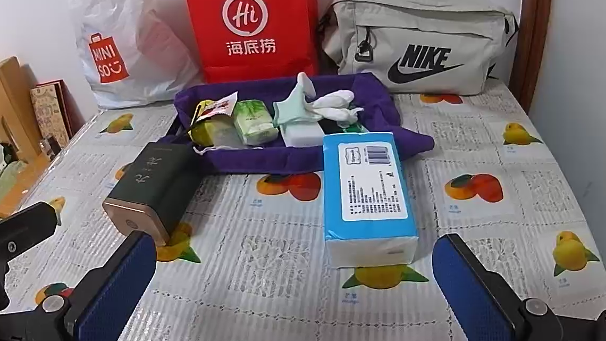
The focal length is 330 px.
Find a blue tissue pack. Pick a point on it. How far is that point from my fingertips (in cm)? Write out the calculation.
Where the fingertips would meet: pixel (297, 231), depth ≈ 12.9 cm
Blue tissue pack: pixel (368, 199), depth ≈ 31.8 cm
Ahead = object depth - fingertip depth = 31.8 - 12.9 = 18.9 cm
Right of the fingertips ≈ 7.2 cm
Down from the fingertips ≈ 2.2 cm
Straight-line distance = sqrt(ahead^2 + right^2 + down^2) = sqrt(18.9^2 + 7.2^2 + 2.2^2) = 20.3 cm
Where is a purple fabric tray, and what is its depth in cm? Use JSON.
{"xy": [288, 159], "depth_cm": 42.9}
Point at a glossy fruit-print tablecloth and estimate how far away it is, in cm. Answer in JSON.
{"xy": [267, 316], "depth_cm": 28.3}
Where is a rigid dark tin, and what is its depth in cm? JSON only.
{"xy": [153, 191], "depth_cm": 34.7}
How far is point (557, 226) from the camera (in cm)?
30.7
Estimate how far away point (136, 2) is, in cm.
49.9
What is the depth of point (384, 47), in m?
0.545
